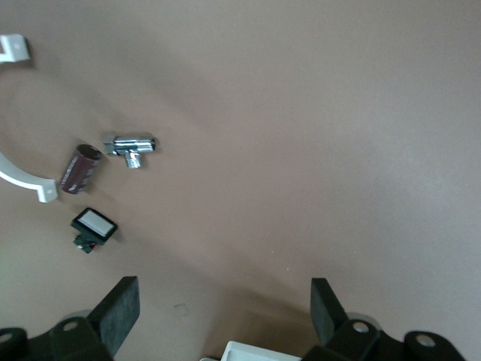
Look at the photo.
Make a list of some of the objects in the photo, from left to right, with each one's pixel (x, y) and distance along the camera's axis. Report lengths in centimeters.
- white curved plastic part: [46, 189], 37.7 cm
- dark brown cylinder: [85, 159], 35.1 cm
- chrome metal pipe fitting: [132, 146], 34.4 cm

